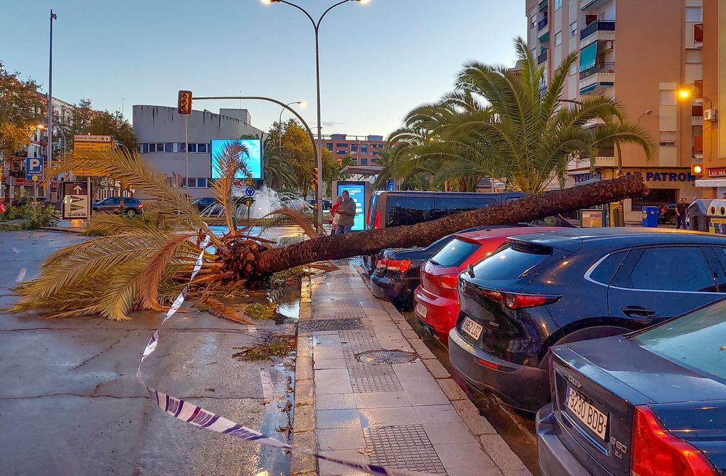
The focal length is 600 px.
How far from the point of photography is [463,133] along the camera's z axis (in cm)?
1842

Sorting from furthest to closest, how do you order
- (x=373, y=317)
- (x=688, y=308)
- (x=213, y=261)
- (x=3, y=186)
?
(x=3, y=186) → (x=213, y=261) → (x=373, y=317) → (x=688, y=308)

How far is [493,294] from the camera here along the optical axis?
466cm

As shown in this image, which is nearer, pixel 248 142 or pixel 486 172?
pixel 486 172

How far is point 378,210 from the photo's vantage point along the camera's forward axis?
458 inches

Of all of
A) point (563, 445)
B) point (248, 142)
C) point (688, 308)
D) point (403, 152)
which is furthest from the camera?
point (248, 142)

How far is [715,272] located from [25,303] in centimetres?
943

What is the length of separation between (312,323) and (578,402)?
5.97m

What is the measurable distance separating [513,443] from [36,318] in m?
7.56

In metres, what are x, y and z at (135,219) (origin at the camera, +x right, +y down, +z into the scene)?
(-4.37, -0.35, 11.45)

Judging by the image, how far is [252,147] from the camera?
44.4 m

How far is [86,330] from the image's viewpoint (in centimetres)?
839

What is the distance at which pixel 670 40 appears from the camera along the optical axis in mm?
39688

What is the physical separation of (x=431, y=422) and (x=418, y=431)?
0.73 ft

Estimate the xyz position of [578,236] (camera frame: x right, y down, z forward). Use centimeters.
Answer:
(177, -1, 491)

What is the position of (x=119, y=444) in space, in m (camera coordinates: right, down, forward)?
(-1.84, 1.56, 4.52)

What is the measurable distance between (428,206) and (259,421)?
723cm

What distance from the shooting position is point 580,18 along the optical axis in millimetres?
42156

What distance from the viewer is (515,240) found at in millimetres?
5223

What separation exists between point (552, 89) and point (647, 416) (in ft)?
54.8

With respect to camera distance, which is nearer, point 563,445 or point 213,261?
point 563,445

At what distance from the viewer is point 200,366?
6676 mm
